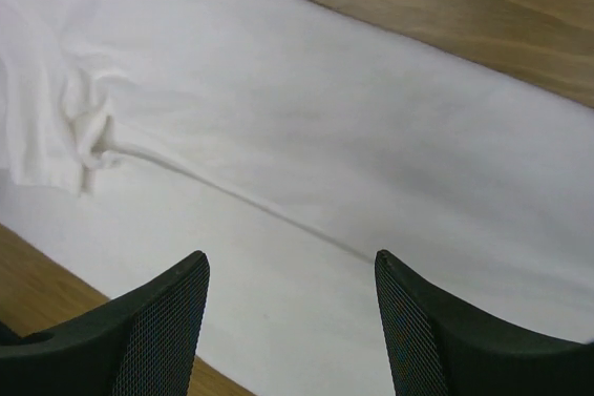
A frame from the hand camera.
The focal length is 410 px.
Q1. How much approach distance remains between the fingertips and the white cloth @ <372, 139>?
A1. Ignoring sideways offset, the white cloth @ <372, 139> is ahead of the fingertips along the gripper's pointing direction by 6.8 cm.

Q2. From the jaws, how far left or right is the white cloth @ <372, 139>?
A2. The lateral offset of the white cloth @ <372, 139> from the gripper fingertips is 3.8 cm to the right.

